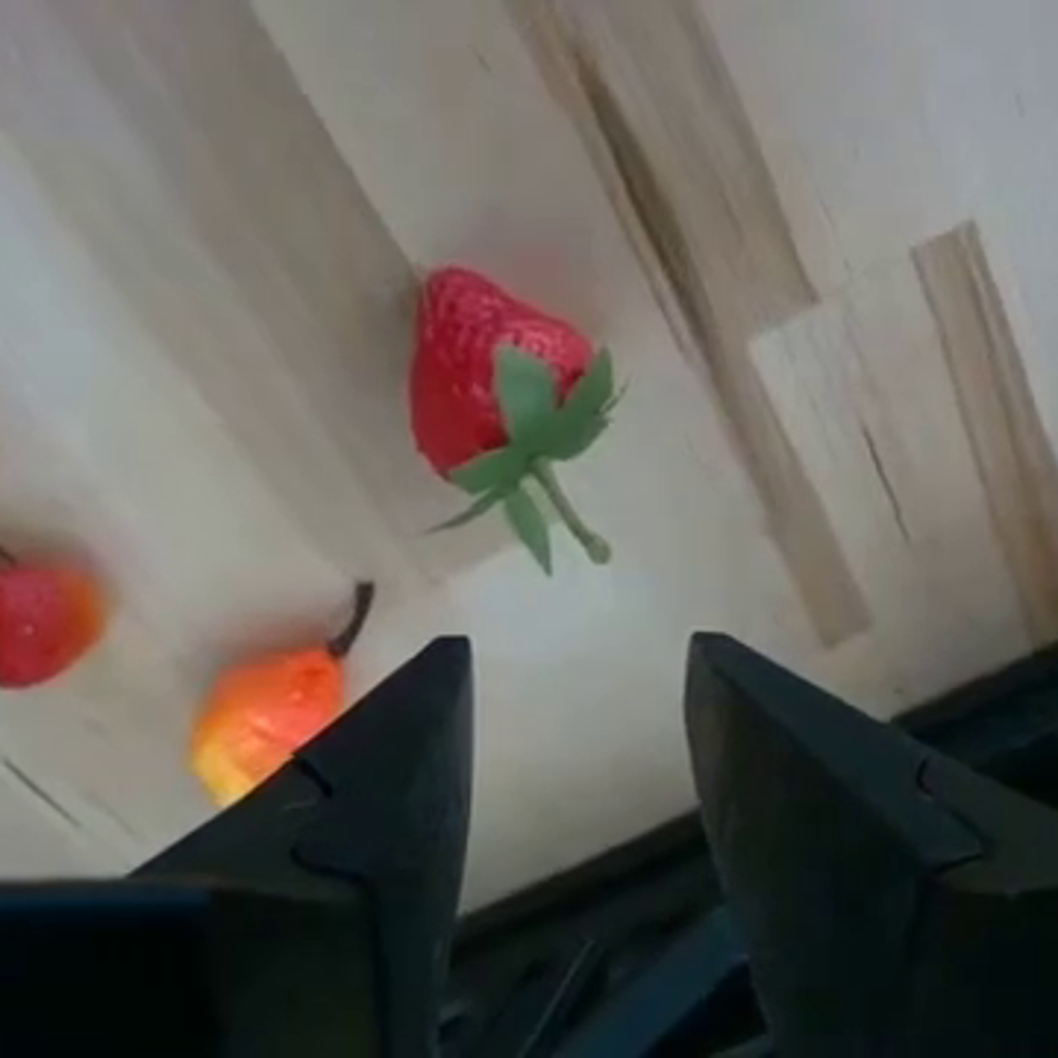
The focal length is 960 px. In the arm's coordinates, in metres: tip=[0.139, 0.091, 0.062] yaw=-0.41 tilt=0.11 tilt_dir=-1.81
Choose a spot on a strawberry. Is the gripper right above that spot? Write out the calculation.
Strawberry: at (501, 377)
Going straight down, the gripper lands at: (557, 442)
Error right in the image ≈ -0.011 m
Error up in the image ≈ 0.023 m
Image right, in the arm's axes = (cos(yaw), sin(yaw)) = (cos(-0.41), sin(-0.41)) = (0.917, -0.399)
Image up, in the arm's axes = (-sin(yaw), cos(yaw)) = (0.399, 0.917)
Move = error right · image right + error up · image up = -0.011 · (0.917, -0.399) + 0.023 · (0.399, 0.917) = (-0.001, 0.025) m
Target = tip + move = (0.139, 0.091) + (-0.001, 0.025) = (0.138, 0.116) m
Distance to move = √((-0.001)² + 0.025²) = 0.025 m
Lined up (within 0.02 m)? 0.025 ≥ 0.02, so no
